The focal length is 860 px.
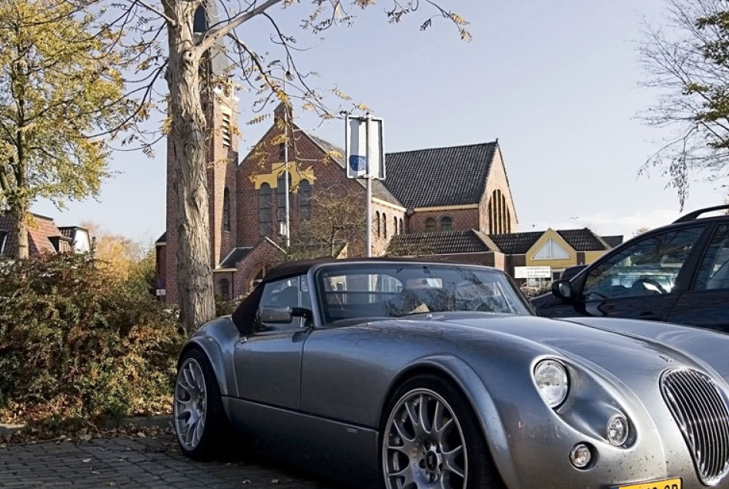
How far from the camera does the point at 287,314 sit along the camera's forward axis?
5.28m

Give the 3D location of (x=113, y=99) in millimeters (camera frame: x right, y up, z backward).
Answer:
(-3787, 2184, -12831)

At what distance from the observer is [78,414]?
7.78 m

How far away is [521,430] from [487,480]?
0.27 m

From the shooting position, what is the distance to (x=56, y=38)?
82.7 ft

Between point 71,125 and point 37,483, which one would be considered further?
point 71,125

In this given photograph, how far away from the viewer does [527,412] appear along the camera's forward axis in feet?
12.0

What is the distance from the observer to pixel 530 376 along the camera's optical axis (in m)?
3.77

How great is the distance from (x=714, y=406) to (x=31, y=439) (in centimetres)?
581

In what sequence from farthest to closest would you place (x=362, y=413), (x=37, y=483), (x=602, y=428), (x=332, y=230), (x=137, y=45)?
(x=332, y=230) → (x=137, y=45) → (x=37, y=483) → (x=362, y=413) → (x=602, y=428)

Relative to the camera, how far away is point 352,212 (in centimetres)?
4326

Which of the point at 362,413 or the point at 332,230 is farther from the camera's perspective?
the point at 332,230

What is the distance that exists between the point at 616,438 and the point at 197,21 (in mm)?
18612

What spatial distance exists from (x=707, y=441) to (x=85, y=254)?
277 inches

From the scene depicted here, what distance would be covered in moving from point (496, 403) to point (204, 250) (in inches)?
272

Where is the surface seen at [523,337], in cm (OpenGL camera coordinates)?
(77, -45, -416)

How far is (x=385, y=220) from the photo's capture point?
58134 millimetres

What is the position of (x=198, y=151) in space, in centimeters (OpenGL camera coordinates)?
(-196, 110, -1006)

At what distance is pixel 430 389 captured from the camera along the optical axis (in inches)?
160

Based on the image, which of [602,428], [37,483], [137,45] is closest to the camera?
[602,428]

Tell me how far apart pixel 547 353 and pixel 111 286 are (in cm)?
613

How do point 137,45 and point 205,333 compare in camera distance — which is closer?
point 205,333

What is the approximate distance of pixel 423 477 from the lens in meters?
4.04
